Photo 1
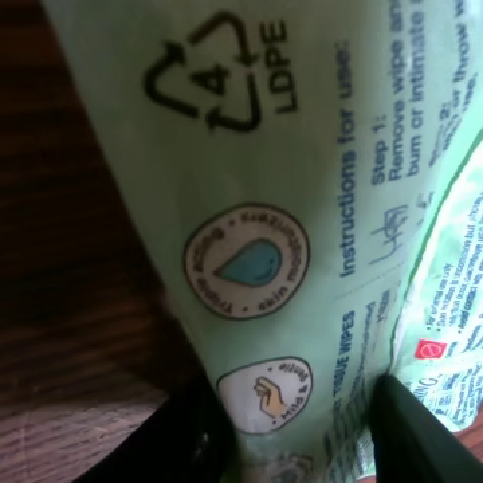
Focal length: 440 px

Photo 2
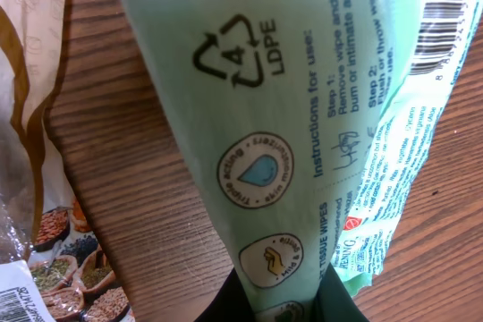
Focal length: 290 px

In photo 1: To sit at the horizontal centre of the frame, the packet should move left.
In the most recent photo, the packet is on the left.
